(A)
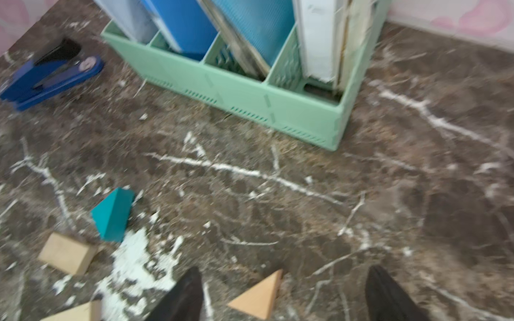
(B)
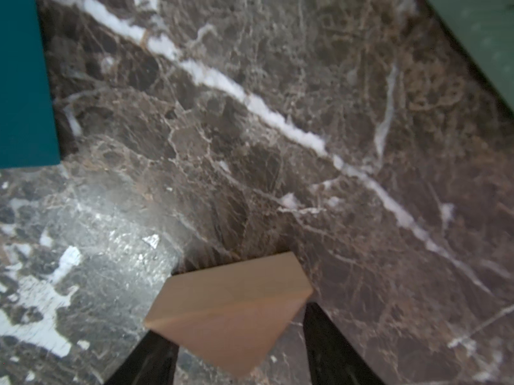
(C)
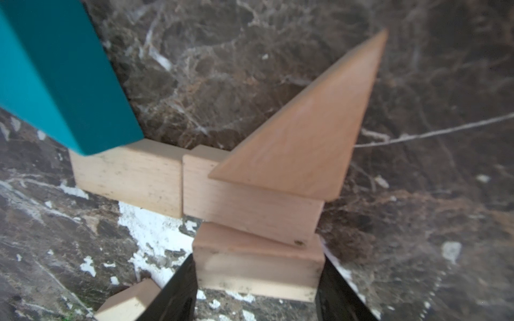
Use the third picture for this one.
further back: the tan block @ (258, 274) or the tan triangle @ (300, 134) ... The tan block.
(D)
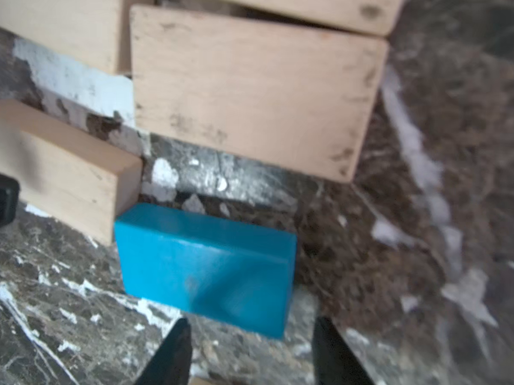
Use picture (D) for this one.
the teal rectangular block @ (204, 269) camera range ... 93 millimeters.
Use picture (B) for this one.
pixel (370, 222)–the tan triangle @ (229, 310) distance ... 73 millimeters.
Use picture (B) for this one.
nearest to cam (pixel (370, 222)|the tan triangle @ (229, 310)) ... The tan triangle @ (229, 310).
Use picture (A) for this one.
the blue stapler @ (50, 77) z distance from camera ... 449 millimeters.
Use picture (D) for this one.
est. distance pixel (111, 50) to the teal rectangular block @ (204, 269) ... 65 millimeters.
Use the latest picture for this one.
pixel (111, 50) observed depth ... 72 millimeters.
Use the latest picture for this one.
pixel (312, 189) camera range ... 88 millimeters.
